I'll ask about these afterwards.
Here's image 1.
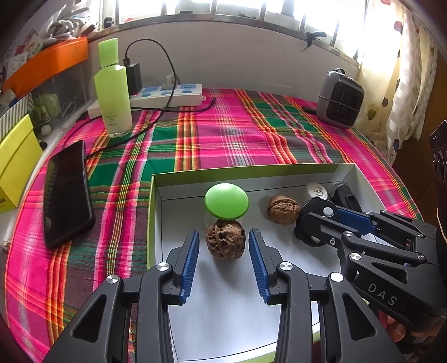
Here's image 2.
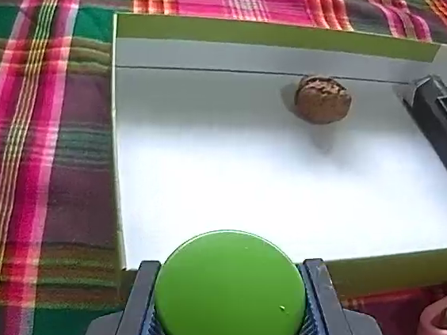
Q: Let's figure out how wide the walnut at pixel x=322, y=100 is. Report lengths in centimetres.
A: 3.1 cm
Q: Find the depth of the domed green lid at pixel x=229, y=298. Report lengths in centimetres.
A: 10.0 cm
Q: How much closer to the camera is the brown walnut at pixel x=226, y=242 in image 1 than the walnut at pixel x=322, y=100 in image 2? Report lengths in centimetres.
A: 13.2 cm
